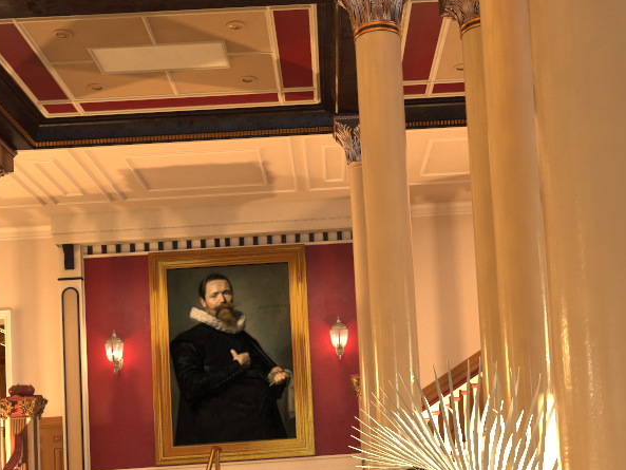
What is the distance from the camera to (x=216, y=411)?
1461 cm

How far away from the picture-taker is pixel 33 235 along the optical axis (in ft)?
51.4

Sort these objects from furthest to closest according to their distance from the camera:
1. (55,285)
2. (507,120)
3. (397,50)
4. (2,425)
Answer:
(55,285)
(2,425)
(397,50)
(507,120)

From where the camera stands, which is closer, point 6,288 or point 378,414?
point 378,414

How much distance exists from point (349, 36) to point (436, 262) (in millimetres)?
7278

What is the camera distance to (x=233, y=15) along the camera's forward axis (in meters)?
8.88

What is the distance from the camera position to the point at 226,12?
8753 mm

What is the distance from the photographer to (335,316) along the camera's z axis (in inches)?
589

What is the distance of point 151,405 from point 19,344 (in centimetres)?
244

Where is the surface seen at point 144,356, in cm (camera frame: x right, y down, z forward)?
(-270, 196, 1489)

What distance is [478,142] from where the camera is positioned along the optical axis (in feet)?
23.4

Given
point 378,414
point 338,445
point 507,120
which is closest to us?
point 507,120

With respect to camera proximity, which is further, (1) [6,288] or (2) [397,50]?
(1) [6,288]

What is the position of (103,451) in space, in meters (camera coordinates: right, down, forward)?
(-3.30, 3.45, 14.53)

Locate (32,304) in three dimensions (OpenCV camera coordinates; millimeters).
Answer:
(-4580, 1172, 15400)

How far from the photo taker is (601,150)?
1212 millimetres

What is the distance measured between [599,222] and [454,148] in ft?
39.2

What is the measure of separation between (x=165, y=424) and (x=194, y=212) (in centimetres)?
339

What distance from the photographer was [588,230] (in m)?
1.21

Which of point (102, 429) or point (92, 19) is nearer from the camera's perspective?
point (92, 19)

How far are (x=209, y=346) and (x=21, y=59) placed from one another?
6463 mm

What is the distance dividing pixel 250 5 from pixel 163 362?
800 cm

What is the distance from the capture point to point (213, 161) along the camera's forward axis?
13003mm
